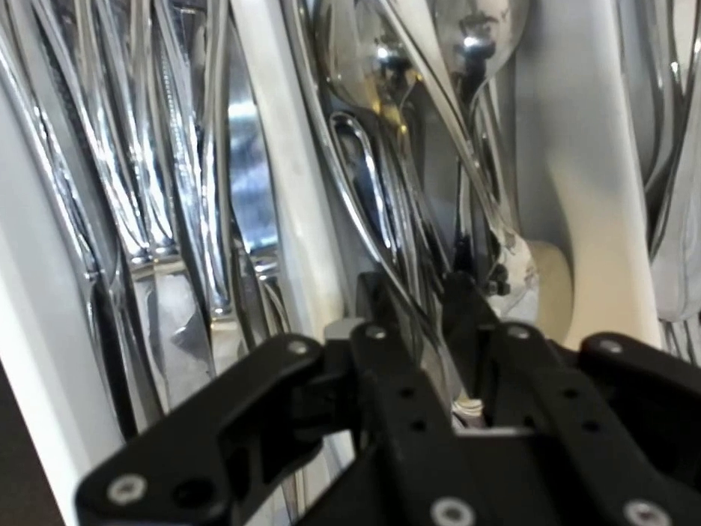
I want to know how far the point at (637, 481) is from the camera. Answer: 7.6 cm.
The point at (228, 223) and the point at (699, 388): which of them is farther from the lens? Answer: The point at (228, 223).
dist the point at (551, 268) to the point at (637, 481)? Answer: 13.1 cm.
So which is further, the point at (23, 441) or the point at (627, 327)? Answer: The point at (23, 441).
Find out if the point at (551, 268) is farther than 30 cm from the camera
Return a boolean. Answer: False
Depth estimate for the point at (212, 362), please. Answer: 19.7 cm.
